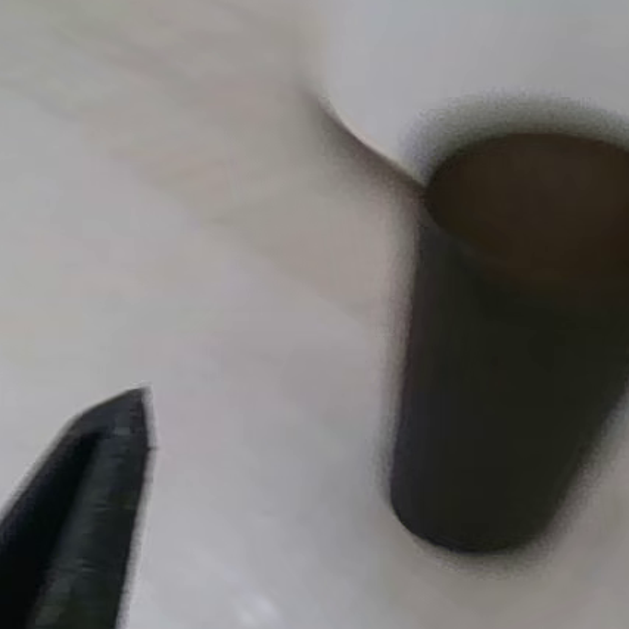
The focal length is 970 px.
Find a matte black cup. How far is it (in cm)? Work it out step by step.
Location: (570, 232)
Edges: (392, 506), (618, 143)
Span in the image = √((618 − 392)² + (506 − 143)²) = 428 px
Actual span ≈ 13.2 cm
Distance = focal length × actual span / span in the image = 970 × 13.2 / 428 = 29.9 cm
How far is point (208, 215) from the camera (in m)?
0.437
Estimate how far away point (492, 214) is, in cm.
27.7
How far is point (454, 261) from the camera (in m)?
0.240
